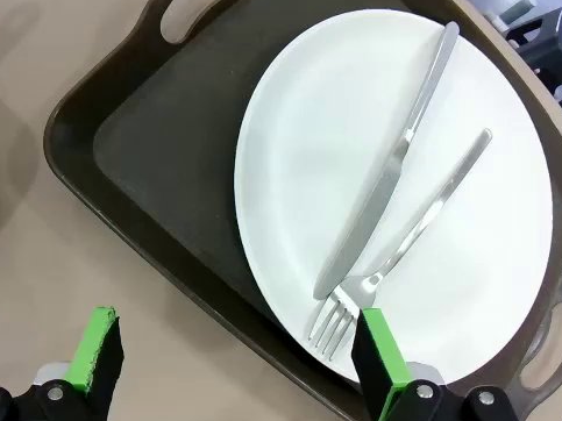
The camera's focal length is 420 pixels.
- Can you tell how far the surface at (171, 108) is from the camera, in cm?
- 24.4 cm.
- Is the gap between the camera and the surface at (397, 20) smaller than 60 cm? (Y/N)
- Y.
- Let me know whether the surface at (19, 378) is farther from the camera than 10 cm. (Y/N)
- Y.
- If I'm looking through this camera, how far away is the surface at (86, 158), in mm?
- 225 mm.
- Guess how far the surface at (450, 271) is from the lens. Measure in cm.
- 28.1 cm.
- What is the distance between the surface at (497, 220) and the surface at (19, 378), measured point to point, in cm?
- 34.7 cm.
